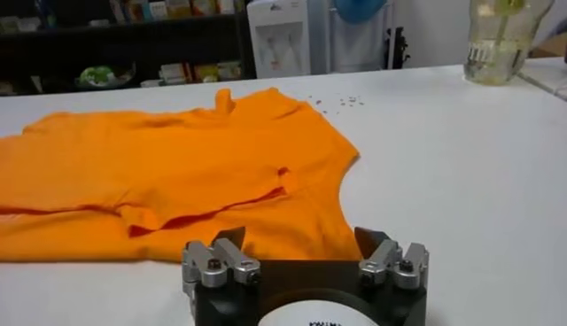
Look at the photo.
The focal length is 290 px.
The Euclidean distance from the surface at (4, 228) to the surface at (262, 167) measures 0.256 m.
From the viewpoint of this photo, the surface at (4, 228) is 0.278 m away.
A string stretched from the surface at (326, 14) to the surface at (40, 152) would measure 1.437 m.
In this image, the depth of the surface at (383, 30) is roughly 1.751 m.
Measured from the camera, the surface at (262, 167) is 0.324 m away.
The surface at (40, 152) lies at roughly 0.418 m from the camera.
